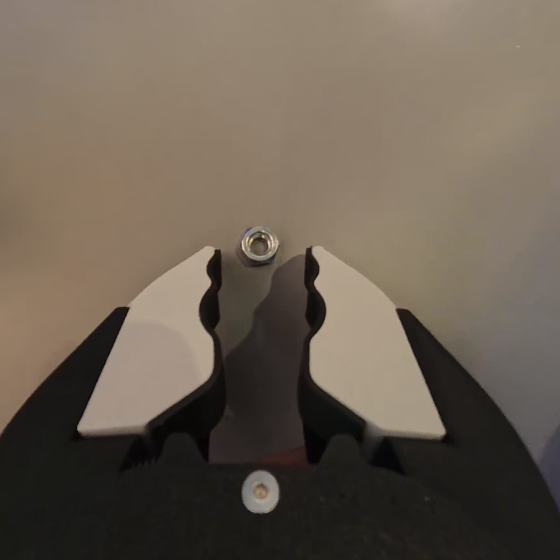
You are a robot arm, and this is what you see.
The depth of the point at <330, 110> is 163 millimeters.
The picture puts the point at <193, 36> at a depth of 162 millimeters.
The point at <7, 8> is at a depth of 155 millimeters.
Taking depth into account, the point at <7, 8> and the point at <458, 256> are 264 millimeters apart.
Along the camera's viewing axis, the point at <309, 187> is 157 millimeters out.
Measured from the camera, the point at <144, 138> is 153 millimeters away.
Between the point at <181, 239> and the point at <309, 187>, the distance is 68 millimeters.
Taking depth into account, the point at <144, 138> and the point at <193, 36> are 62 millimeters apart.
